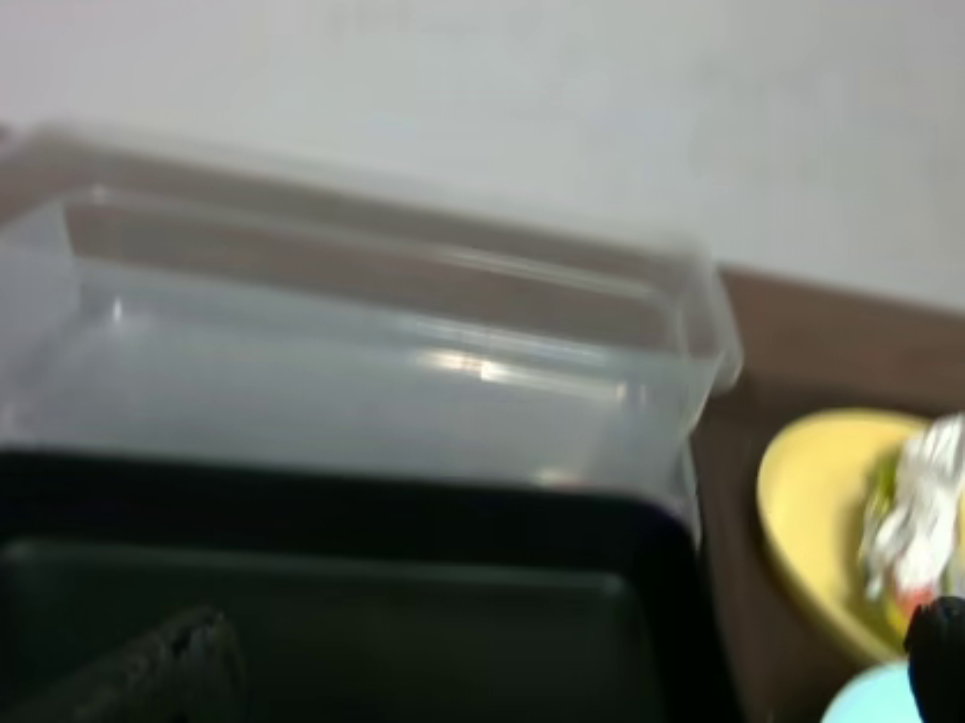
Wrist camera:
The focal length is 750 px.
**Question:** Estimate how much forward motion is left before the fingertips draw level with the black tray at <475, 625>. I need it in cm.
**Answer:** approx. 14 centimeters

**Question:** In image terms, is the black tray at <475, 625> left of the end effector?
**Answer:** yes

